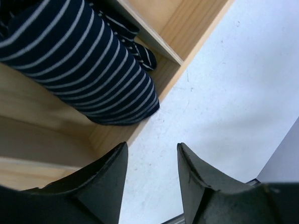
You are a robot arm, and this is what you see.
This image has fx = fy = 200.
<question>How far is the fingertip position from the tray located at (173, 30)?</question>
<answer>roughly 10.0 centimetres</answer>
